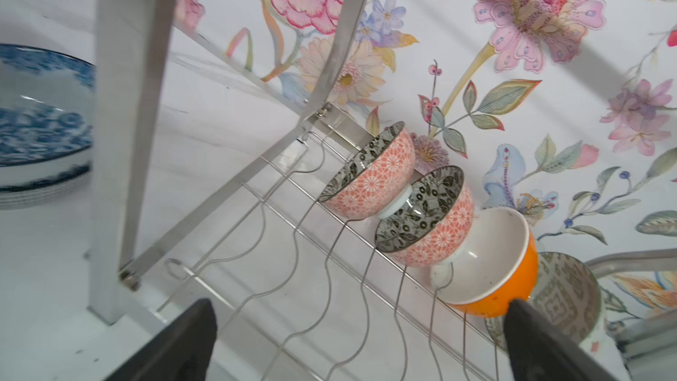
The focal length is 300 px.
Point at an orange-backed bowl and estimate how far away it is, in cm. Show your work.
Location: (488, 274)
Endpoints: (457, 308), (528, 226)
Apparent size = sqrt((528 - 457)^2 + (308 - 226)^2) = 108 px
Actual size ≈ 9.8 cm
Depth = focal length * actual size / apparent size = 300 * 9.8 / 108 = 27.2 cm
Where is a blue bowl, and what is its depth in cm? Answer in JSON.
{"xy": [20, 96], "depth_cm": 22.2}
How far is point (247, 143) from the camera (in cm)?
36.5
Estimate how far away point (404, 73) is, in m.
0.448
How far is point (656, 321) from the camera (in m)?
0.498
